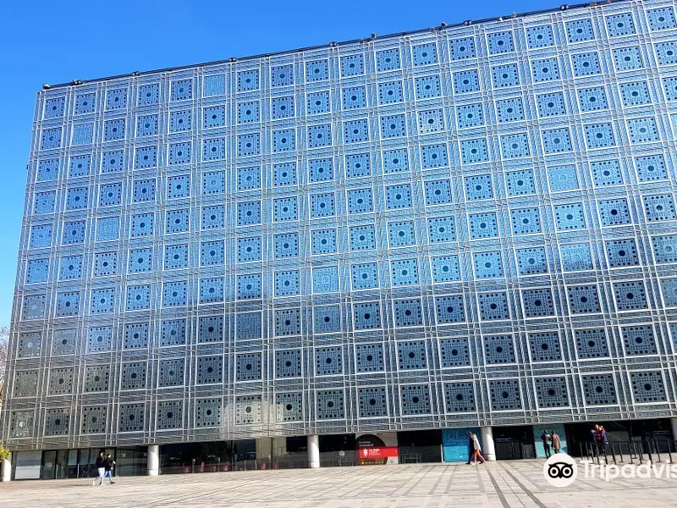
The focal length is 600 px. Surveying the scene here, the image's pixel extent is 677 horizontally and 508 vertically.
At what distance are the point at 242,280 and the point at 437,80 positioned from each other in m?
17.1

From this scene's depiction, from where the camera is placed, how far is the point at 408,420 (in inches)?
1264

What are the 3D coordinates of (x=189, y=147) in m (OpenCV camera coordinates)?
(-9.58, -6.85, 39.21)

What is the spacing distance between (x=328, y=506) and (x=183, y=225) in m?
25.6

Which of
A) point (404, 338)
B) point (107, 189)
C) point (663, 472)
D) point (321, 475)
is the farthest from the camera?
point (107, 189)

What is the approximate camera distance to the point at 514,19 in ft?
122

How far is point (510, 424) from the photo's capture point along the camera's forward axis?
31170mm

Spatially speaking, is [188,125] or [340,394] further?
[188,125]

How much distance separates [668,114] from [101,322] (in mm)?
35259

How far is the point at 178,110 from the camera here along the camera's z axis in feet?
132

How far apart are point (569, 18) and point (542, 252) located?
50.2 ft

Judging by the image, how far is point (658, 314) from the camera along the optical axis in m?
30.8

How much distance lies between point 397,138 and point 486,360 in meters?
14.2

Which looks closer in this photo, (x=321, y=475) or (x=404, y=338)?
(x=321, y=475)

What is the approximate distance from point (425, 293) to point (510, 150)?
9.89 m

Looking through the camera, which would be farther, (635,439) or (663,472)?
(635,439)

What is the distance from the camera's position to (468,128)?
35.9 meters

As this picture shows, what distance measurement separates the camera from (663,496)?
13261 mm

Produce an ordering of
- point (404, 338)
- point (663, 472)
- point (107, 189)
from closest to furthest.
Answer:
point (663, 472) < point (404, 338) < point (107, 189)

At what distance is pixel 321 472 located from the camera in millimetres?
29872

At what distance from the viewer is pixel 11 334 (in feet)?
124

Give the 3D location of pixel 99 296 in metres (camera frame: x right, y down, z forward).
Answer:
(-14.58, 2.61, 37.20)

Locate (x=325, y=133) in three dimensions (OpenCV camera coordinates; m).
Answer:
(-0.81, -7.51, 37.62)
